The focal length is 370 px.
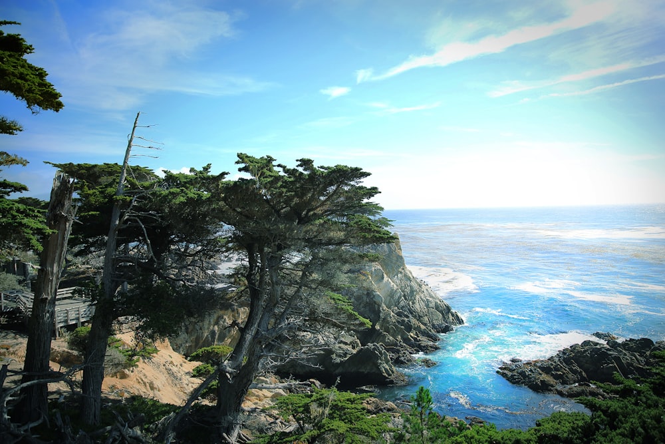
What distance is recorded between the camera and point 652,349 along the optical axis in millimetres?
21516

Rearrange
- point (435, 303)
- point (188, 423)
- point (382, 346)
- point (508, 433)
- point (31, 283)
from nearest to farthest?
1. point (508, 433)
2. point (188, 423)
3. point (31, 283)
4. point (382, 346)
5. point (435, 303)

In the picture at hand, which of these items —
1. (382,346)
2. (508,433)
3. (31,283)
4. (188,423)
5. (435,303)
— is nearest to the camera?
(508,433)

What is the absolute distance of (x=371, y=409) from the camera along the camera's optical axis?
1625 cm

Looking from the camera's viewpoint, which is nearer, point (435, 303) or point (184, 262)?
point (184, 262)

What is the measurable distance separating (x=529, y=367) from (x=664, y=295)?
2306 cm

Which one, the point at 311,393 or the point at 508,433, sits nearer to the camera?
the point at 508,433

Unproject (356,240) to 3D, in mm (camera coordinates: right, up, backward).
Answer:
(715, -564, -11180)

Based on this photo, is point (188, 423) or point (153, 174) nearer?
point (188, 423)

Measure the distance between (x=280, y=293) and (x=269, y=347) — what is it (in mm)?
1724

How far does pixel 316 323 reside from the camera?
12.0m

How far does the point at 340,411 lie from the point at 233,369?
3.37 metres

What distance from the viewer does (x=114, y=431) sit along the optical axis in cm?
691

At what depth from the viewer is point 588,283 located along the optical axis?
41.4 m

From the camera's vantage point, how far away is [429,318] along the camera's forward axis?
99.2ft

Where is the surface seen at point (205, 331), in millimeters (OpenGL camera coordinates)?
(-6735, -5798, -19625)

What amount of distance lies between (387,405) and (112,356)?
11.5 meters

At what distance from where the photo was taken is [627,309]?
31.3 meters

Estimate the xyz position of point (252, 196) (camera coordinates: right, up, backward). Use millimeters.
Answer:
(-2220, 700, -10227)

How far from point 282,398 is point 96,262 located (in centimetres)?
1263

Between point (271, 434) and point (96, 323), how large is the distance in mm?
5946

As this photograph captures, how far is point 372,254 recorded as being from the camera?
11.6m

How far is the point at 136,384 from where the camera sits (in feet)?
43.2
